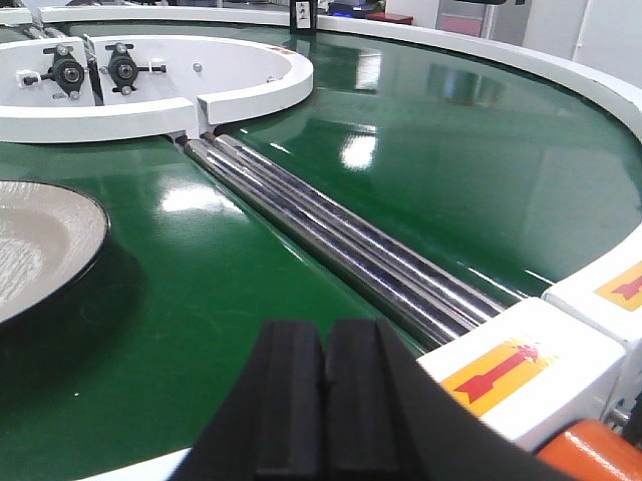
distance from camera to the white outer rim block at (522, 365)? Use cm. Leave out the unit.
21.7

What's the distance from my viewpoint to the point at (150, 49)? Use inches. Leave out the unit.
42.6

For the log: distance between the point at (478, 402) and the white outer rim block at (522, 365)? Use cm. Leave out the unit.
3.2

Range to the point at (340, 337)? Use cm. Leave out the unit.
10.5

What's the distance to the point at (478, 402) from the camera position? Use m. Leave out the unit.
0.199

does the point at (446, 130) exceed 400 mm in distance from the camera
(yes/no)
yes

